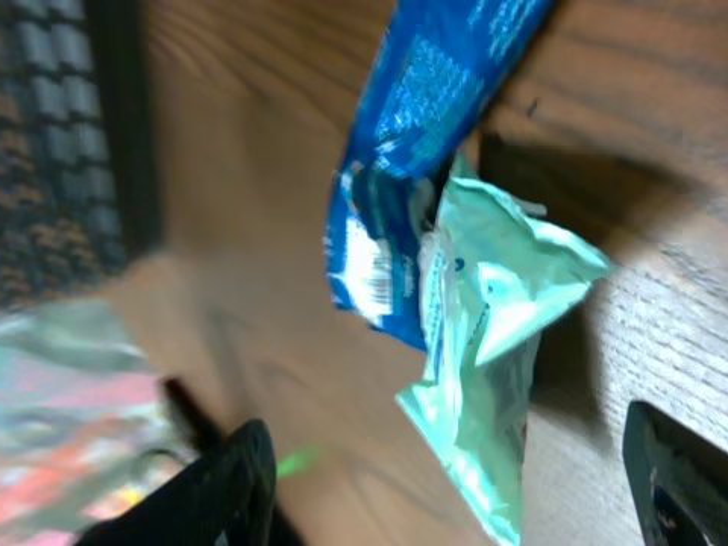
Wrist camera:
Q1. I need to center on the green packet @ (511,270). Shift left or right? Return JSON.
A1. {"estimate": "right"}

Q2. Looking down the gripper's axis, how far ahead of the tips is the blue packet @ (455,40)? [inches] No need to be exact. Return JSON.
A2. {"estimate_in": 4}

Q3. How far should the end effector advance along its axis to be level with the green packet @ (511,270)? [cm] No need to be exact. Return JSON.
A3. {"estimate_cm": 6}

